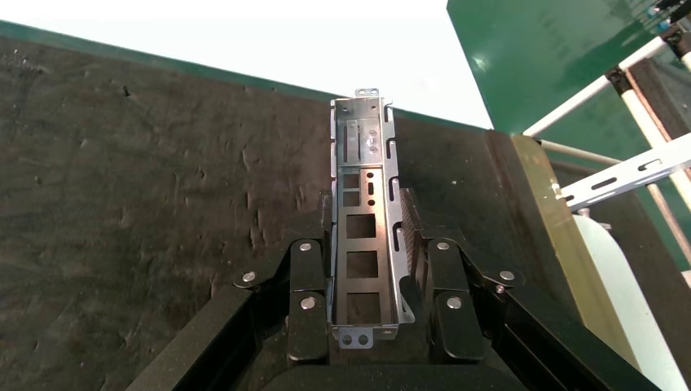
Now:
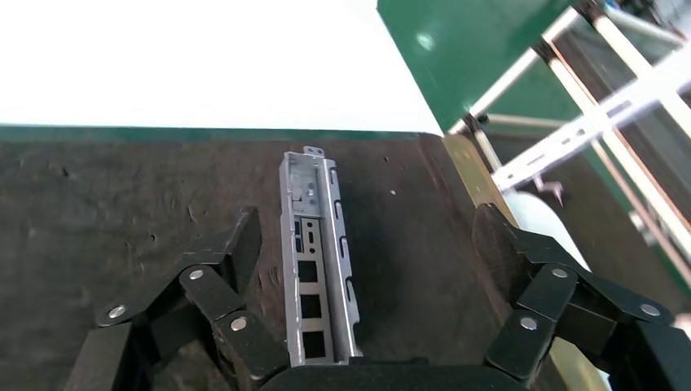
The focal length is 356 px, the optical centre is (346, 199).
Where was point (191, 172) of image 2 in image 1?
[250, 117]
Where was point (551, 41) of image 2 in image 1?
[627, 70]
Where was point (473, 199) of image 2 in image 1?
[539, 207]
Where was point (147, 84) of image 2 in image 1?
[217, 29]
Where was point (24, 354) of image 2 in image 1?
[57, 264]
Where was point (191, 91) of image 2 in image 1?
[259, 46]
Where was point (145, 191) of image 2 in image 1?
[202, 127]
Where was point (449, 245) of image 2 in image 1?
[507, 249]
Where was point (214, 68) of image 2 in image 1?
[285, 28]
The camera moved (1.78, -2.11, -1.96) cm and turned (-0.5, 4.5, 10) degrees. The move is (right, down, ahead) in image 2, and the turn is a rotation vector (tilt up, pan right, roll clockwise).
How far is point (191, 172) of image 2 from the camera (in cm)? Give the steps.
Match in image 1: (250, 117)
Lens distortion: small
With the camera's turn undone = (250, 117) rotated by (0.5, -4.5, -10) degrees = (206, 132)
Disparity in y = 132 - 172 = -40 px
Pixels from centre = 132 - 199 = -67 px
Depth = (focal length * move down - pixels from centre * move ahead) / disparity = (356 * (-2.11) - (-67) * (-1.96)) / (-40) = (-751.16 - 131.32) / (-40) = -882.48 / (-40) = 22.1 cm
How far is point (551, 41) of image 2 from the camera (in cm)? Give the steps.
Match in image 1: (627, 70)
Lens distortion: small
With the camera's turn undone = (627, 70) rotated by (0.5, -4.5, -10) degrees = (560, 31)
Disparity in y = 31 - 41 = -10 px
Pixels from centre = 31 - 199 = -168 px
Depth = (focal length * move down - pixels from centre * move ahead) / disparity = (356 * (-2.11) - (-168) * (-1.96)) / (-10) = (-751.16 - 329.28) / (-10) = -1080.44 / (-10) = 108.0 cm
